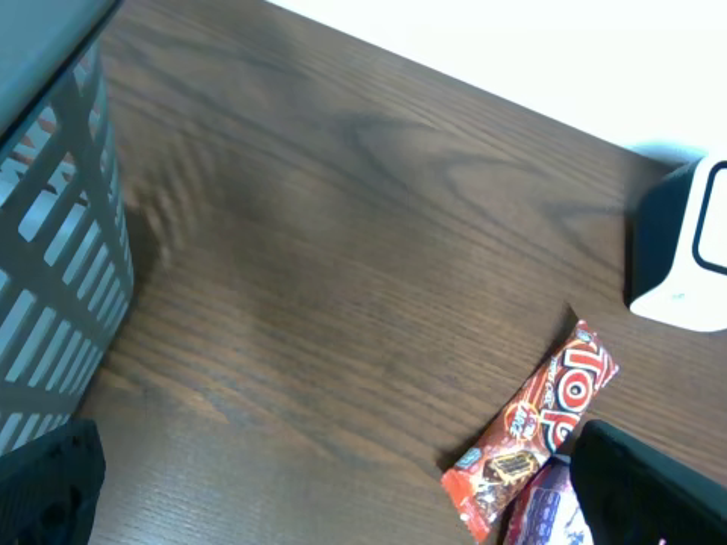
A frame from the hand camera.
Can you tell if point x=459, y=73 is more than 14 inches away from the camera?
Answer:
Yep
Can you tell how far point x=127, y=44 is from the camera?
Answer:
15.0 inches
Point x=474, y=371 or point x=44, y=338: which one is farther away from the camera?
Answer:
Point x=474, y=371
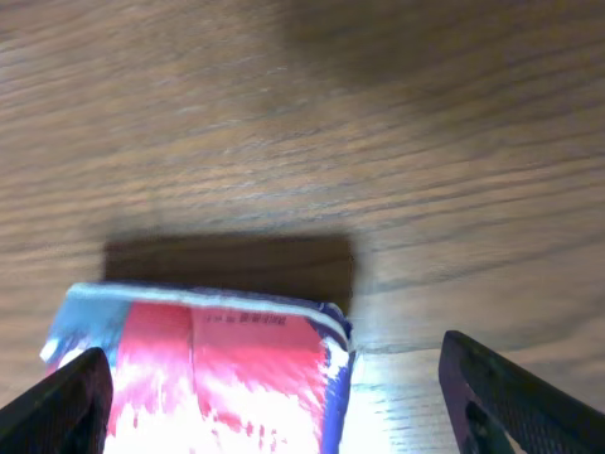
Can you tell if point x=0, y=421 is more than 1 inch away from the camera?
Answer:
Yep
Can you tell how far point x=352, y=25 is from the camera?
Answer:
6.5 inches
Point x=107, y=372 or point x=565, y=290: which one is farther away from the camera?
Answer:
Point x=565, y=290
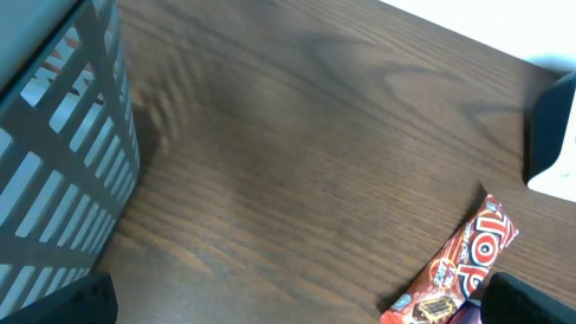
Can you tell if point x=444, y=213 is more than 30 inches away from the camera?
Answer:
Nope
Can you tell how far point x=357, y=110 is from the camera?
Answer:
15.7 inches
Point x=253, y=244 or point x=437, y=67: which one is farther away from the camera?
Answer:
Point x=437, y=67
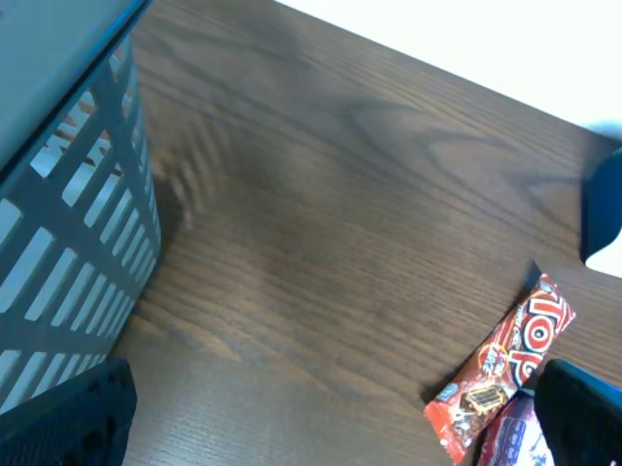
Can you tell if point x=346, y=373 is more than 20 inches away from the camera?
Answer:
Nope
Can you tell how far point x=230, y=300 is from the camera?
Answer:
13.3 inches
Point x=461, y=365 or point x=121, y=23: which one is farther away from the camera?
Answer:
Point x=461, y=365
